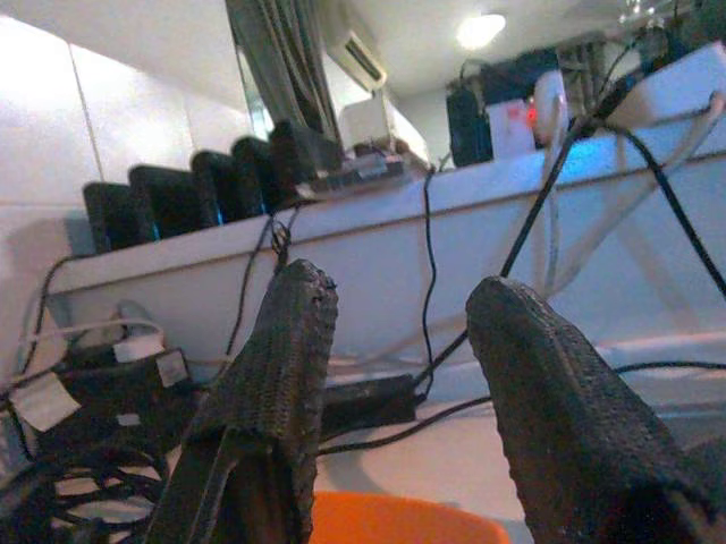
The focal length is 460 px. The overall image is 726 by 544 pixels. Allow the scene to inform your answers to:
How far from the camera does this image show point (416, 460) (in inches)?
15.26

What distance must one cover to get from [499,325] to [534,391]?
0.060 feet

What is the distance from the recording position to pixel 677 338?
1.384ft

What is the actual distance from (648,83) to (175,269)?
535 mm

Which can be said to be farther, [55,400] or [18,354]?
[18,354]

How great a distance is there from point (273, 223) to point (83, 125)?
47.4cm

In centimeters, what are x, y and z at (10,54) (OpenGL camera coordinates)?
(-51.4, 32.0, -65.2)

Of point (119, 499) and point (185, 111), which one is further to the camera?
point (185, 111)

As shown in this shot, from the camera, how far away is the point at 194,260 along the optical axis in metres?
0.551

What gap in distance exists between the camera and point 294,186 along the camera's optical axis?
55.2 centimetres

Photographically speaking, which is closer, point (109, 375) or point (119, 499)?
point (119, 499)

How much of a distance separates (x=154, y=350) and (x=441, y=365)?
0.325 m

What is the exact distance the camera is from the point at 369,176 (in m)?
0.434

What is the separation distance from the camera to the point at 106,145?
0.776 metres

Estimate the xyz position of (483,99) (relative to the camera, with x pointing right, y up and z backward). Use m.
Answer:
(0.129, 0.195, -0.502)

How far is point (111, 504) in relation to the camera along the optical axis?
396mm

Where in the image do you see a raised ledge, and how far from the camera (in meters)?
[453,197], 0.451 meters

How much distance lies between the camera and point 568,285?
436 mm

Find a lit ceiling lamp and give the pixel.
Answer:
(483, 28)
